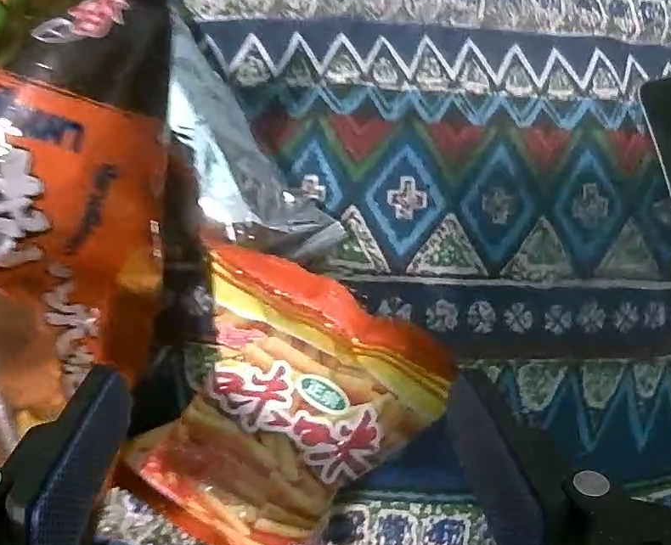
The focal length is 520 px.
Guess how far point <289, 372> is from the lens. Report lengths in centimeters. Roughly 12.7 cm
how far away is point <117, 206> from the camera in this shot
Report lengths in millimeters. Roughly 134 mm
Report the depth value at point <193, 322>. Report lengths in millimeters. Roughly 184 mm
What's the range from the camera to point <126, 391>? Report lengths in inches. Roughly 4.2 in
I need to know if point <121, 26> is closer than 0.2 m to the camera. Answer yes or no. Yes
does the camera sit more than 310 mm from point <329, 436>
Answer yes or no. No
